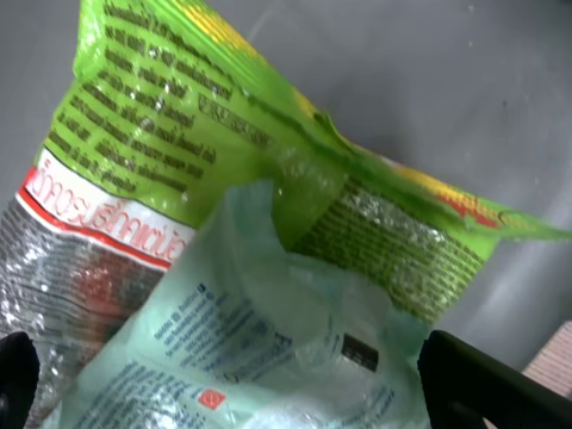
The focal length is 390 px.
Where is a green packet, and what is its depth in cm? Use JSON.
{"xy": [231, 138], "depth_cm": 9.5}
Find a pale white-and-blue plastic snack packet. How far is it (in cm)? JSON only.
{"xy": [266, 343], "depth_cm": 8.5}
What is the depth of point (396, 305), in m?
0.109
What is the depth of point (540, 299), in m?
0.129
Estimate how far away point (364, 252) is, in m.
0.106
